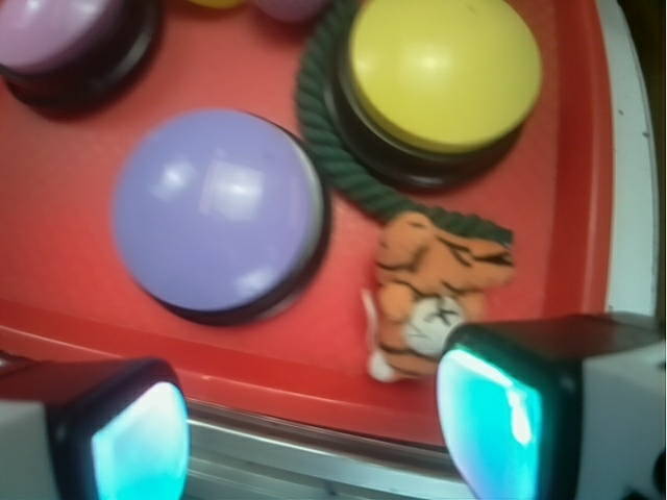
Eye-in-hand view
Query: Which one is closer to the lens, the yellow button at x=443, y=68 or the point at x=177, y=20, in this image?
Result: the yellow button at x=443, y=68
Query: I'd like the distance from the camera to the point at x=200, y=147.
Result: 117 mm
Query: please estimate depth for the point at x=306, y=182
Result: 118 mm
Query: If I'm looking through this camera, how far away is the point at x=316, y=144?
Result: 142 mm
Query: Say the depth of the point at x=98, y=191.
Result: 152 mm
Query: If you measured from the camera, would the point at x=203, y=376 or the point at x=96, y=217 be closer?
Result: the point at x=203, y=376
Query: So how far is the point at x=200, y=147 from the yellow button at x=443, y=68?
Result: 88 mm
Query: Report the point-to-point distance between the point at x=96, y=217 and the point at x=306, y=182.
Result: 102 mm
